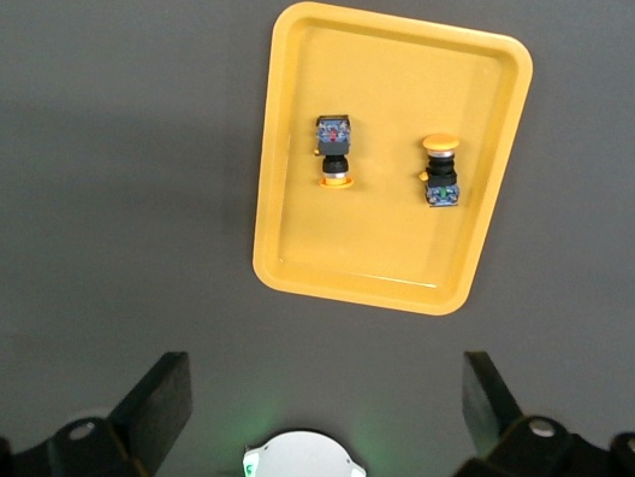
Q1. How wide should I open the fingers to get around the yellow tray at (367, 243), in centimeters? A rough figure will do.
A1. The yellow tray at (367, 243): about 26 cm.

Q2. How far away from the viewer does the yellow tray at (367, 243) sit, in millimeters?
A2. Roughly 578 mm.

